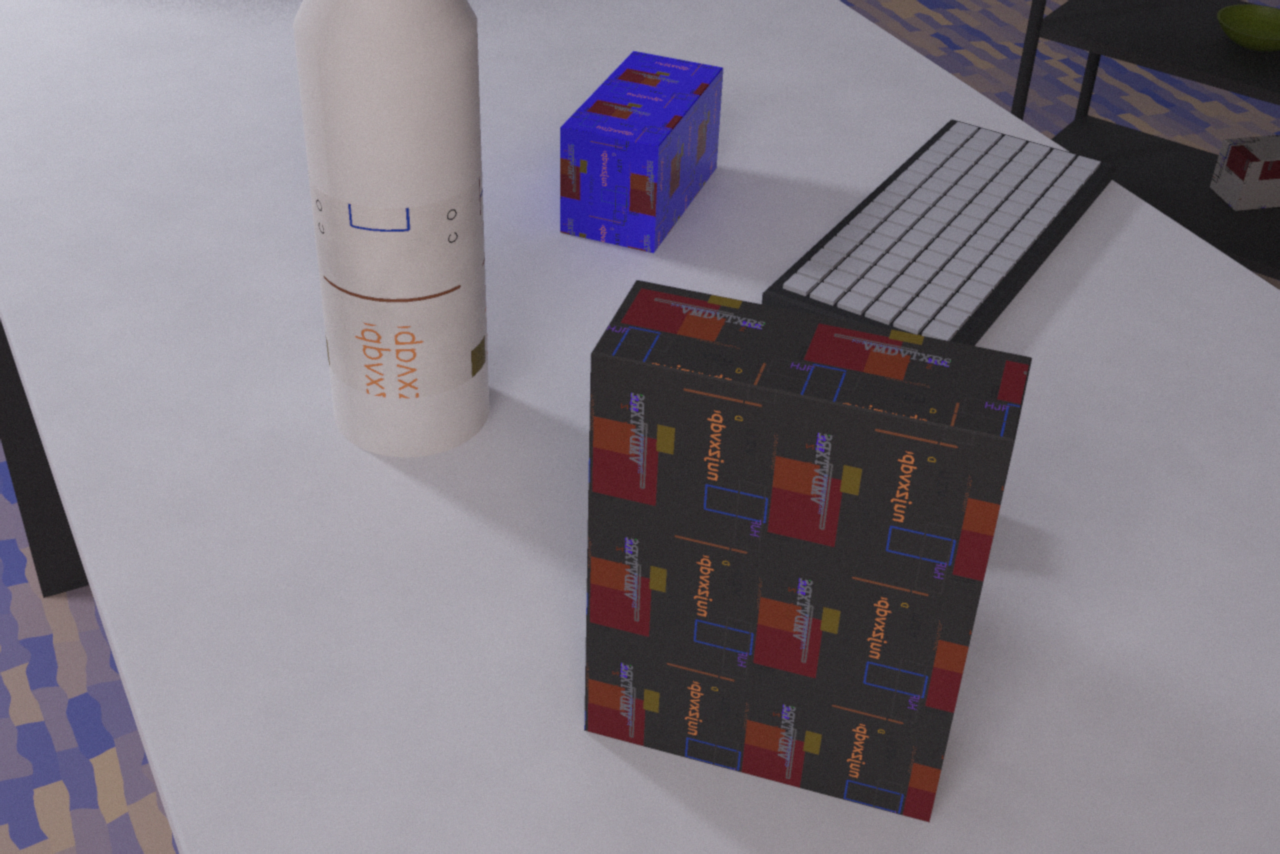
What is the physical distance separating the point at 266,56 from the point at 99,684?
0.786 metres

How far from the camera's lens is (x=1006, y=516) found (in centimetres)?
83.5

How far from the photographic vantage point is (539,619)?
76.1 cm

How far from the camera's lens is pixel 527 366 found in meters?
0.932

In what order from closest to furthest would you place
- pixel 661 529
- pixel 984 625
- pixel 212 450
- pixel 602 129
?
pixel 661 529
pixel 984 625
pixel 212 450
pixel 602 129

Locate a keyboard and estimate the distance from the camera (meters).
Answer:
[946, 236], 1.038 meters

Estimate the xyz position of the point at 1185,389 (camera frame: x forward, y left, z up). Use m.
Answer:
(0.936, -0.326, 0.022)

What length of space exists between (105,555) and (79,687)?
3.300 ft

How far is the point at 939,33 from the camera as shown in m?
3.228

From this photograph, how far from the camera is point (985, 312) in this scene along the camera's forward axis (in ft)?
3.184

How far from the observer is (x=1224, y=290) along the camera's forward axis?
40.47 inches

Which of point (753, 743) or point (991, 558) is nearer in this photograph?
point (753, 743)

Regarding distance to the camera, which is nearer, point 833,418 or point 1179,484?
point 833,418

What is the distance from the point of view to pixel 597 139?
1.006 m

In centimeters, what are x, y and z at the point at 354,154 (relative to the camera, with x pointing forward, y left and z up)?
(75.0, 13.7, 13.1)

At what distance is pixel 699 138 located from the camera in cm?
107.7

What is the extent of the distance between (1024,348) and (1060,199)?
0.171 m

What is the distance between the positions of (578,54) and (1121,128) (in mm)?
1315
